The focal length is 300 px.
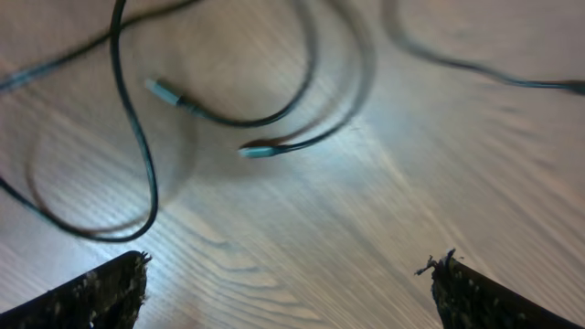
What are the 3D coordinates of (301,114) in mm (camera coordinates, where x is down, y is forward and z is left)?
(-43, 251, -7)

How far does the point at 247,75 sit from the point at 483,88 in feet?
0.709

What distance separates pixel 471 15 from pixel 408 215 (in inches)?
7.36

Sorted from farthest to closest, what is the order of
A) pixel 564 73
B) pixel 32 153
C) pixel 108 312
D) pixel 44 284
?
pixel 564 73 > pixel 44 284 > pixel 32 153 > pixel 108 312

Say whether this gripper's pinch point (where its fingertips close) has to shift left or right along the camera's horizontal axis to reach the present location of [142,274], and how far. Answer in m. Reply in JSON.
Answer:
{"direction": "left", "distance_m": 0.048}

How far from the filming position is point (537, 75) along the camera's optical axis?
0.278 meters

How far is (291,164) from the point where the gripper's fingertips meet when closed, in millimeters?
168

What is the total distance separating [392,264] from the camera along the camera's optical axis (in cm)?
30.1

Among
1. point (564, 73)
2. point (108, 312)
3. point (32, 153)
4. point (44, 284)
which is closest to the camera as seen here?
point (108, 312)

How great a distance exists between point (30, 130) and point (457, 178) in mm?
368

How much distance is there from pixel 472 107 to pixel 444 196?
88 millimetres

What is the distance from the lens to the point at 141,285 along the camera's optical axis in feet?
0.310

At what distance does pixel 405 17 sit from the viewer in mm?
246

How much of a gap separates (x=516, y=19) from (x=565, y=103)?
0.102 m

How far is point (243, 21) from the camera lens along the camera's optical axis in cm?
22.8

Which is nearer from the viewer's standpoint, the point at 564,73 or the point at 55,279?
the point at 55,279

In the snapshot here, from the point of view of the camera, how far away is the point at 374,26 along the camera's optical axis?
244mm

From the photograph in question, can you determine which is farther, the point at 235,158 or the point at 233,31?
the point at 235,158

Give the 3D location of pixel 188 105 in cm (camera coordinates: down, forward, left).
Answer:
(-4.7, 23.6, 8.3)

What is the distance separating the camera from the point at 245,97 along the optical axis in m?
0.241

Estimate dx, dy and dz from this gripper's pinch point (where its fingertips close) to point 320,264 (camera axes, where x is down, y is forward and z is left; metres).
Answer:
(0.063, 0.193, -0.027)

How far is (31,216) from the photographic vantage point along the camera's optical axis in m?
0.236

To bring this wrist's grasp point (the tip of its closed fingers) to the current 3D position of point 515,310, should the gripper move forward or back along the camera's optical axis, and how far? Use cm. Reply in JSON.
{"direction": "back", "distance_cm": 3.3}

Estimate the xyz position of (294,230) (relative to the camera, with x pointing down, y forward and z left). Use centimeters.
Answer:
(6.1, 27.5, -0.1)

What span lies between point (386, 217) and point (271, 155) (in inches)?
5.01

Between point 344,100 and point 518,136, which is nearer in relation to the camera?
point 344,100

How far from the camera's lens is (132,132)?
234mm
